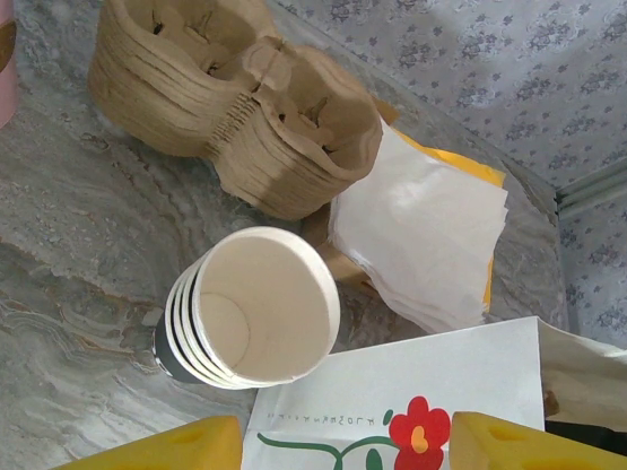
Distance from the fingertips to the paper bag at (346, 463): 18.2 cm.
